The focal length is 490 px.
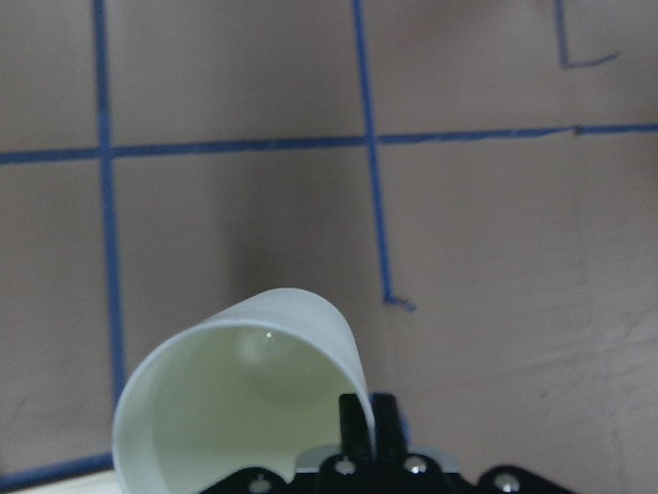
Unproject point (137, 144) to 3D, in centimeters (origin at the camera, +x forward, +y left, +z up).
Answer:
(41.3, 15.9, 8.6)

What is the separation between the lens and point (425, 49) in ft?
1.655

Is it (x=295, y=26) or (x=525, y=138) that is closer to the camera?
(x=295, y=26)

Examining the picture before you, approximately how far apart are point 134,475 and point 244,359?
0.215 ft

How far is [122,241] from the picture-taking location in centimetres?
40.2

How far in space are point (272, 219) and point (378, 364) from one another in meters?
0.164

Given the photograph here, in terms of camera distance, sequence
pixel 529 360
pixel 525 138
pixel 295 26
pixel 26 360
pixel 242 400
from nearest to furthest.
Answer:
pixel 242 400, pixel 26 360, pixel 295 26, pixel 529 360, pixel 525 138

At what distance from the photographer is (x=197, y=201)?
0.423 meters

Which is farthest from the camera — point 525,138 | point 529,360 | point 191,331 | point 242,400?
point 525,138

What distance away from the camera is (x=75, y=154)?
39.9 centimetres

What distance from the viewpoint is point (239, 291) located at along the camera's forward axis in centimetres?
42.5

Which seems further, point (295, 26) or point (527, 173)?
point (527, 173)

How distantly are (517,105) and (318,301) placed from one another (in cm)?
41.0

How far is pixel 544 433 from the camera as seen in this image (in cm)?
49.5

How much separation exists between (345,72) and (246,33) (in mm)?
99

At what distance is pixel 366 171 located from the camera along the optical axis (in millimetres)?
473

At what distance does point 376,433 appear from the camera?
0.132 m

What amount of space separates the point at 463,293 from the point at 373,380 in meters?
0.126

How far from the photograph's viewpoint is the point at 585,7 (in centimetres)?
57.5

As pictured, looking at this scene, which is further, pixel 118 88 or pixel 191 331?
pixel 118 88

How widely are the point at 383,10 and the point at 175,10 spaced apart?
0.203 meters

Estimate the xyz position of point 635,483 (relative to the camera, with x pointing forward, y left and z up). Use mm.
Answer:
(520, -328, -254)

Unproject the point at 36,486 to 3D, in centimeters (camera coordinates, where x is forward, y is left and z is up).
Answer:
(35.9, 21.1, -17.3)
